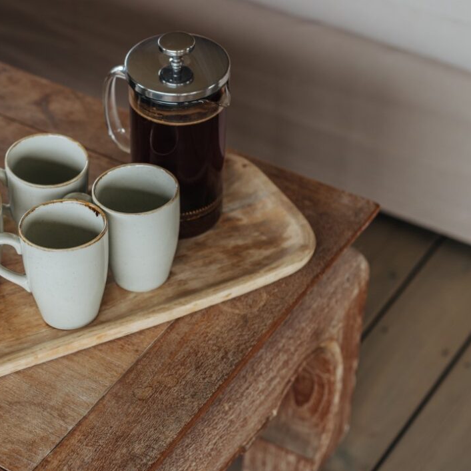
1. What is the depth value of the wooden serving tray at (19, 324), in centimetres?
129.7 cm
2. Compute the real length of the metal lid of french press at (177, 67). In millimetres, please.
87 mm
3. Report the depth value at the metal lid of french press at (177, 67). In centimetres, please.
125.1 cm
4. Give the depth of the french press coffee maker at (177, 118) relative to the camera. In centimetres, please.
127.0 cm
